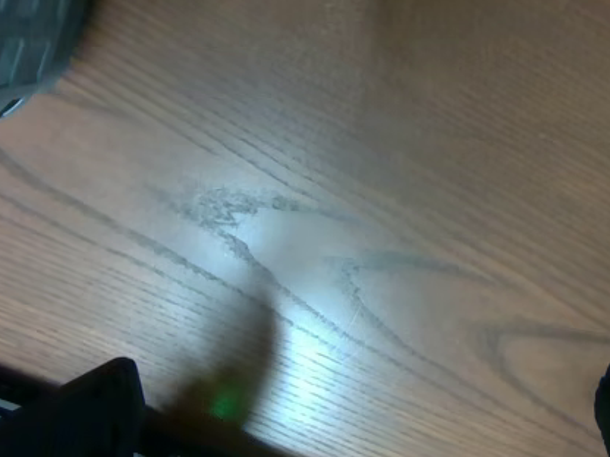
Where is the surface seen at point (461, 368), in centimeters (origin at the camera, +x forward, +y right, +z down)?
(33.3, 11.2, 10.1)

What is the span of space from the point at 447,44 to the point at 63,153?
0.244 m

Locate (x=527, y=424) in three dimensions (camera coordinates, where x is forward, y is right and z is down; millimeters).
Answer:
(342, 167, 148)

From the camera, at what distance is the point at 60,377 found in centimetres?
36.5

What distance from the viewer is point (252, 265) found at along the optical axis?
32.4 cm

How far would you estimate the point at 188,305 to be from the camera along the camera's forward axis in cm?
33.8

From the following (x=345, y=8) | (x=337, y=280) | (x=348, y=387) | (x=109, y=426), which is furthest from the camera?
(x=348, y=387)

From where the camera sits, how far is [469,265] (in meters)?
0.309

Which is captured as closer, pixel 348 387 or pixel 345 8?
pixel 345 8

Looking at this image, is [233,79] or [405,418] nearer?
[233,79]

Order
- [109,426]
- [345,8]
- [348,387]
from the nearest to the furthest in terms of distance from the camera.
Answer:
[109,426] < [345,8] < [348,387]

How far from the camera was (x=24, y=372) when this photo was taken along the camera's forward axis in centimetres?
36.7

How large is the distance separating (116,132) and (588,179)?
297mm

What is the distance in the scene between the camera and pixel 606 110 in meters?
0.269

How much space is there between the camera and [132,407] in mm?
100

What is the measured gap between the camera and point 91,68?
11.64 inches

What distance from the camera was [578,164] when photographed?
11.07 inches

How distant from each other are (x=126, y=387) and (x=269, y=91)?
8.77 inches

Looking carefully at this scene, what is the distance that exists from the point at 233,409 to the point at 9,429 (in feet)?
1.009

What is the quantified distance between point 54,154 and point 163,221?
0.249ft

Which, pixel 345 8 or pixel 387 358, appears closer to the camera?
pixel 345 8

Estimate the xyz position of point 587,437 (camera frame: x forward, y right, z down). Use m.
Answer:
(0.341, 0.215, 0.161)

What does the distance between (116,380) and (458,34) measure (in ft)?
0.840
